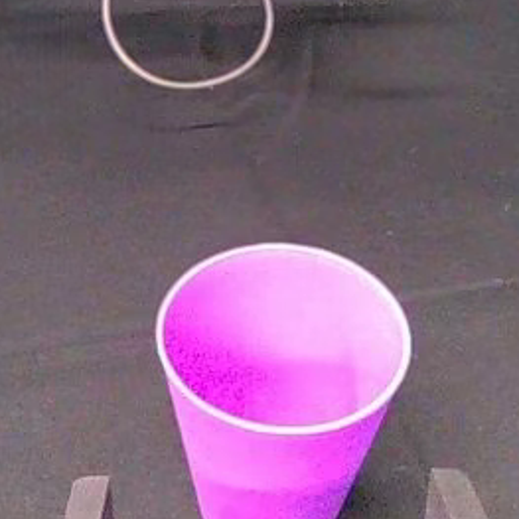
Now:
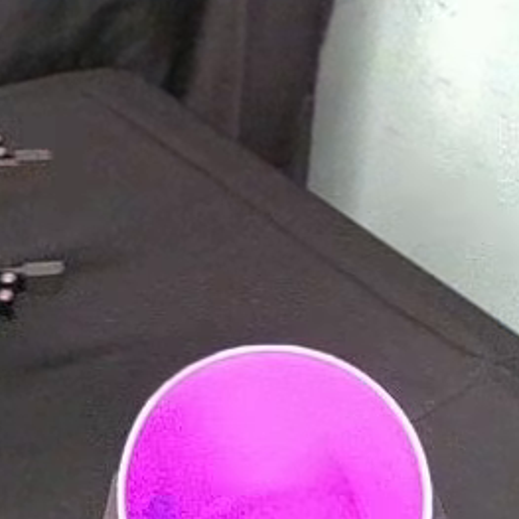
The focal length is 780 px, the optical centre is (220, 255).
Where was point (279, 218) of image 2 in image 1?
out of view
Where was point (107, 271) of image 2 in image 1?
[444, 28]
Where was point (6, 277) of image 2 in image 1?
out of view
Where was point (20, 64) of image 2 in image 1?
out of view
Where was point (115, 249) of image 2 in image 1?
[454, 10]
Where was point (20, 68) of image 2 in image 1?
out of view
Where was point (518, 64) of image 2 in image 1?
out of view
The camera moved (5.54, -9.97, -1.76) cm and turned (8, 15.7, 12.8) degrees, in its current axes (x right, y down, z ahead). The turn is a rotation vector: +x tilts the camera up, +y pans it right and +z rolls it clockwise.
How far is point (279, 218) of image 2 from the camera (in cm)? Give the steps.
In image 1: out of view, so can't triangulate
Depth by eye ≈ 61.7 cm
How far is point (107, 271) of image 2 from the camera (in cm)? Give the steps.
In image 1: (444, 28)
Lens distortion: small
Corrected for the turn = (444, 28) rotated by (-8, -15.7, -12.8) degrees = (182, 129)
Parallax in y = 129 - 271 = -142 px
Pixels from centre = 129 - 255 = -126 px
Depth = (focal length · move down - pixels from centre · move ahead) / parallax = (780 · (-9.97) - (-126) · (-1.76)) / (-142) = (-7776.6 - 221.76) / (-142) = -7998.36 / (-142) = 56.3 cm
